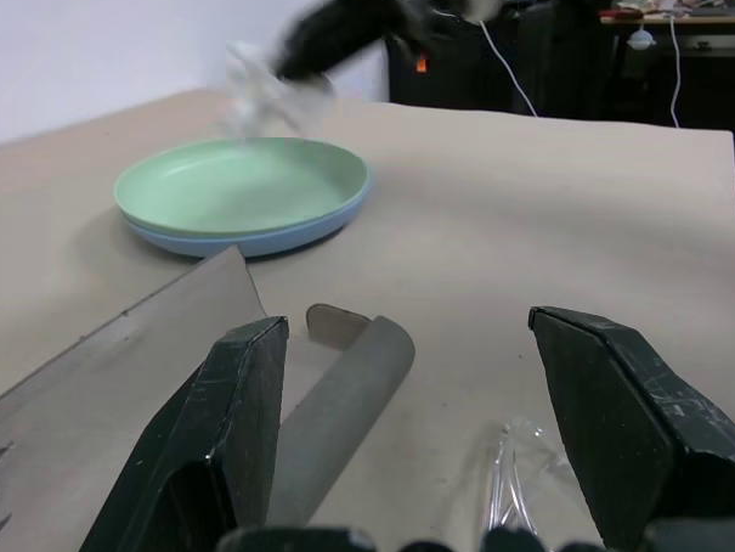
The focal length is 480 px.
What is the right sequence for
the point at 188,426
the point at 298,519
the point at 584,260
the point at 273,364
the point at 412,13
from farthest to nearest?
1. the point at 584,260
2. the point at 412,13
3. the point at 298,519
4. the point at 273,364
5. the point at 188,426

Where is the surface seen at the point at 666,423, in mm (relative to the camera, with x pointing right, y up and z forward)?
(38, -19, 62)

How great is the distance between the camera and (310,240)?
0.330 m

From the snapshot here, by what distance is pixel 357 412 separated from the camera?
0.190 meters

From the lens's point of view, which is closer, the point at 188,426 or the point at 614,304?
the point at 188,426

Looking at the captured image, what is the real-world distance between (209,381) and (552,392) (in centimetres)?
6.6

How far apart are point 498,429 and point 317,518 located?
0.271ft

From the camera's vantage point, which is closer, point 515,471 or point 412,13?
point 515,471

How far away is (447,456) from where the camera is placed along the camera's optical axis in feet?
0.637

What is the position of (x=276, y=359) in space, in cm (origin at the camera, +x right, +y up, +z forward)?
(-1.7, -1.6, 9.3)

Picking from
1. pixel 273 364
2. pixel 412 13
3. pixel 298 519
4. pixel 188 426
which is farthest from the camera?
pixel 412 13

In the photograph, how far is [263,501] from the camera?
0.247 ft

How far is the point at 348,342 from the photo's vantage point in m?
0.245

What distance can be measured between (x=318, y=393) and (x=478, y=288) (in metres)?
0.137

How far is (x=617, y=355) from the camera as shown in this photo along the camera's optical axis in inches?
2.89

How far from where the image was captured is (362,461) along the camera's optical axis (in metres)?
0.193

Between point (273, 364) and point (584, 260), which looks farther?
point (584, 260)

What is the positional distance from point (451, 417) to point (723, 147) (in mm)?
480

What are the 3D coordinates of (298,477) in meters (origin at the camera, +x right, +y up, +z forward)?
(-0.023, -0.068, 0.163)

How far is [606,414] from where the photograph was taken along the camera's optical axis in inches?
2.88

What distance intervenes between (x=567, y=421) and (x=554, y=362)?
0.040 ft

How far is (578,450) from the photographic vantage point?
83 mm

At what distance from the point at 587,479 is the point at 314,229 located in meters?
0.265
